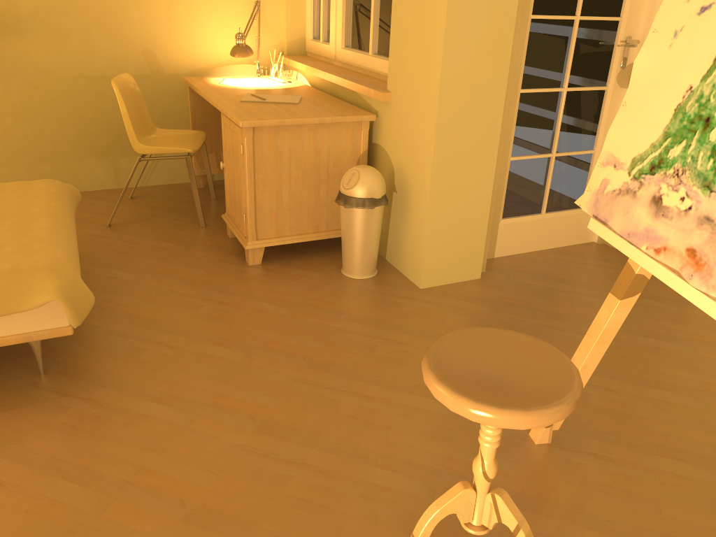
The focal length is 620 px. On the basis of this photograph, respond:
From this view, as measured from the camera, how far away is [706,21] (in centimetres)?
143

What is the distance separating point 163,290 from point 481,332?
1767 millimetres

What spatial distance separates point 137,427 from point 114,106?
2.61m

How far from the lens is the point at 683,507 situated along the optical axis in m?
1.74

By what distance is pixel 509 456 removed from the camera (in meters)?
1.90

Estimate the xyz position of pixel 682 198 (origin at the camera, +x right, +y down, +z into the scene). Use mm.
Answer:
(739, -159, 1414)

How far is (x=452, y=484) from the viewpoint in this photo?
178 cm

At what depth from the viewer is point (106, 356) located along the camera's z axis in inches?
90.8

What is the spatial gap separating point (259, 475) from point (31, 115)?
2986 millimetres

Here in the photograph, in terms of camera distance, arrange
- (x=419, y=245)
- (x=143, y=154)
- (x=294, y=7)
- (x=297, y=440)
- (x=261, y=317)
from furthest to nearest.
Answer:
(x=294, y=7)
(x=143, y=154)
(x=419, y=245)
(x=261, y=317)
(x=297, y=440)

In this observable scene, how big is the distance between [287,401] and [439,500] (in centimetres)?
76

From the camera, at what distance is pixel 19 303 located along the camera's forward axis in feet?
6.38

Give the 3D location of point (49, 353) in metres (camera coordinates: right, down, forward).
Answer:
(-1.15, 0.32, 2.31)

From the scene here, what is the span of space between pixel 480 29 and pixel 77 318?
1873mm

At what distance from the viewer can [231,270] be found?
3034mm

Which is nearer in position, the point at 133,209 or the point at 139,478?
the point at 139,478

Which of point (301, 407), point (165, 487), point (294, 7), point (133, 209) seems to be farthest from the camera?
point (294, 7)

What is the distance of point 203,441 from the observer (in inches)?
75.1

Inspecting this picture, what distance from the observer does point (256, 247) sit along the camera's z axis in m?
3.04

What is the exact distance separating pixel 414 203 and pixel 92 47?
2284mm

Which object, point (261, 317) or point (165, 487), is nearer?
point (165, 487)

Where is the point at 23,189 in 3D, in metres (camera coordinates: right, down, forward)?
(-1.46, -0.35, 2.70)

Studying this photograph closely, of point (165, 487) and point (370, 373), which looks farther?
point (370, 373)
